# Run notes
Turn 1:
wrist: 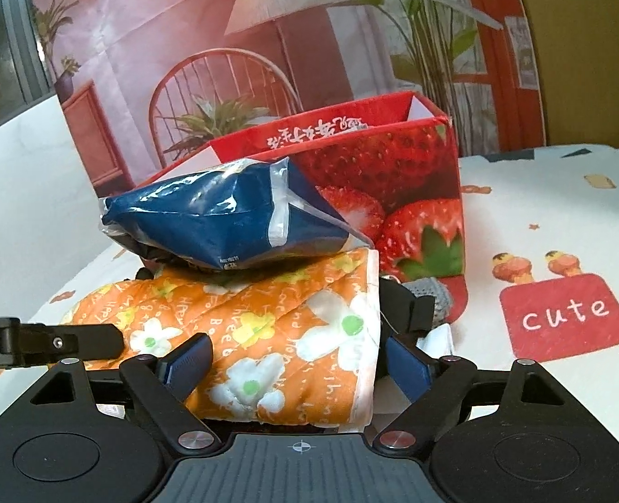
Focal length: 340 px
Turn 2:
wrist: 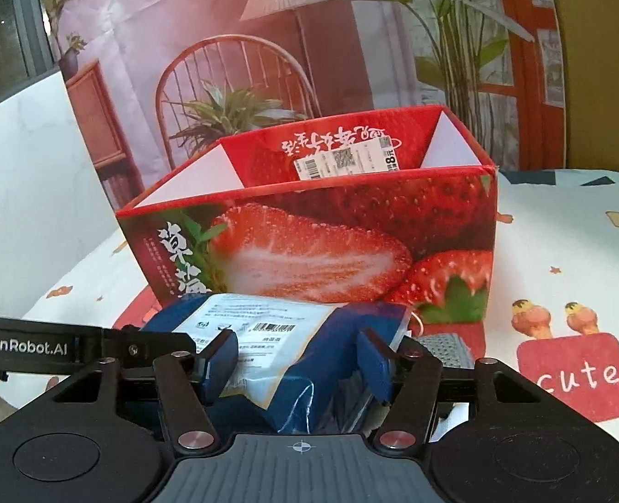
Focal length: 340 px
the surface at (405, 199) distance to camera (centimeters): 20
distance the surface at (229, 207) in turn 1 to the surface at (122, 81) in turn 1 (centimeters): 83
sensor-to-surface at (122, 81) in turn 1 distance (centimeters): 72
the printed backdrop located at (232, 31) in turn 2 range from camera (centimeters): 59
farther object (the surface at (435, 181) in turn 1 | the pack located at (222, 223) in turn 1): surface at (435, 181) in turn 1
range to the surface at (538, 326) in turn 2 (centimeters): 22
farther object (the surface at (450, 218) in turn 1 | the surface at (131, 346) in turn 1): surface at (450, 218) in turn 1
